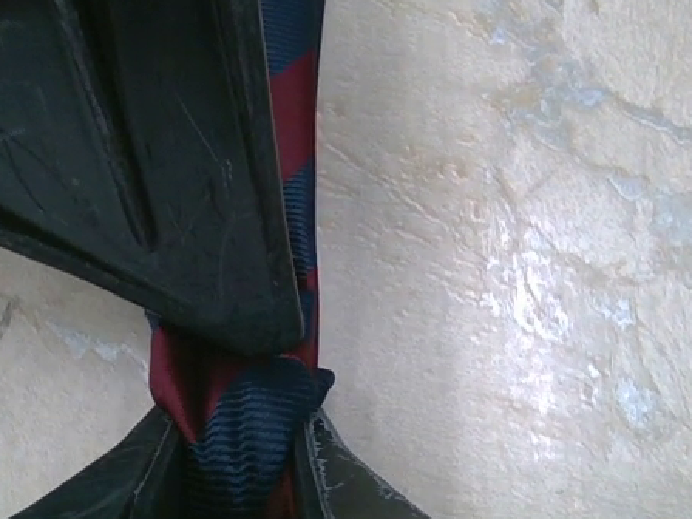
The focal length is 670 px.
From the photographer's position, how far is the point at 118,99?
89 millimetres

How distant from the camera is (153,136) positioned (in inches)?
3.64

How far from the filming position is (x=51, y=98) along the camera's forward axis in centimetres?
8.7

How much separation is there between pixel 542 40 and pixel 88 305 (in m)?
0.135

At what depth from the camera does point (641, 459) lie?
15.6 cm

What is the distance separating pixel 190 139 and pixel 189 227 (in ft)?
0.049

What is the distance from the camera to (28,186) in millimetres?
93

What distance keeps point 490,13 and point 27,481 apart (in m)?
0.166

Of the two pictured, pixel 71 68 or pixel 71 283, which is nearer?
pixel 71 68

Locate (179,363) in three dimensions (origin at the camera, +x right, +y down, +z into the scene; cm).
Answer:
(-3.2, 2.0, 12.6)

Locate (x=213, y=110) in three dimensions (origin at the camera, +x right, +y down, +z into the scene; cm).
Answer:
(-1.8, -2.0, 9.2)

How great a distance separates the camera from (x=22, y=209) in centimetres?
9.5

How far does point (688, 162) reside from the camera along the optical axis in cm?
17.7

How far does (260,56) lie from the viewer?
86 mm

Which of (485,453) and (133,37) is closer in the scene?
(133,37)

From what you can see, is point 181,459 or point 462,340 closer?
point 181,459

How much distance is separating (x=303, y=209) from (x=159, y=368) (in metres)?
0.053
